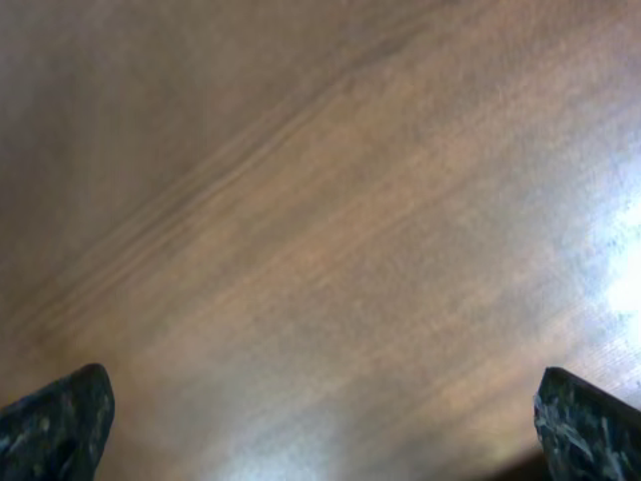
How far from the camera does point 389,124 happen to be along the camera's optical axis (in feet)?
1.019

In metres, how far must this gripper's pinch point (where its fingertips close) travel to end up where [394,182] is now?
0.240

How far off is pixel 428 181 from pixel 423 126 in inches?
1.52

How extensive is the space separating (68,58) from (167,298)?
215mm

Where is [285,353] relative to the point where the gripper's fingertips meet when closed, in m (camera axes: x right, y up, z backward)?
(-0.030, -0.058, -0.261)

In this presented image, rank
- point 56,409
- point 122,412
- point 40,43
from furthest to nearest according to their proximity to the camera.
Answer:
1. point 122,412
2. point 40,43
3. point 56,409

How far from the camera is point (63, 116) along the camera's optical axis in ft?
1.199

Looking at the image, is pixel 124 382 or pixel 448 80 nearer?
pixel 448 80

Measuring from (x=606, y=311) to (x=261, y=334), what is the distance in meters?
0.258

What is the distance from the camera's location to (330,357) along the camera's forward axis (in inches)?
13.73

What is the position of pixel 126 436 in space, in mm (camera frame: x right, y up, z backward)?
(-181, -183, -405)

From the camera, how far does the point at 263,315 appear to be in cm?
35.5

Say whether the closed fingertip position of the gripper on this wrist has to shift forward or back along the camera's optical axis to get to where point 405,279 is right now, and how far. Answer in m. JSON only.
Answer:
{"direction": "forward", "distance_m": 0.231}

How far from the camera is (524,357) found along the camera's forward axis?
0.317m

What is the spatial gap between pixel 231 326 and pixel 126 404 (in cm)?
13.5

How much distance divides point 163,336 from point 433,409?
0.234 metres

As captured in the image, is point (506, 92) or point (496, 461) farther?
point (496, 461)

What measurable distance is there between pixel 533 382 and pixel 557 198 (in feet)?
0.448

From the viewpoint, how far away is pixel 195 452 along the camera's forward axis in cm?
39.1

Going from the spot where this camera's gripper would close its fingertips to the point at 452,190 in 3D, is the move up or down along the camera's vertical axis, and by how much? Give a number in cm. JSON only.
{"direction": "up", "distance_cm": 7.0}

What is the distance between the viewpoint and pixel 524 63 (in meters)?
0.286

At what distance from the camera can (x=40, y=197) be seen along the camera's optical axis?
383 millimetres

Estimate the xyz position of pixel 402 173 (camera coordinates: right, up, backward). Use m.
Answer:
(0.060, 0.049, -0.314)

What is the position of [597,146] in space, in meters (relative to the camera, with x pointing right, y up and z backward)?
(0.185, 0.063, -0.285)

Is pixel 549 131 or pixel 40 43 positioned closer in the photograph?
pixel 549 131

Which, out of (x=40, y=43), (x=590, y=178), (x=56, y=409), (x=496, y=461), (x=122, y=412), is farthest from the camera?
(x=122, y=412)

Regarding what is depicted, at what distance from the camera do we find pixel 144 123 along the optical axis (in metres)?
0.350
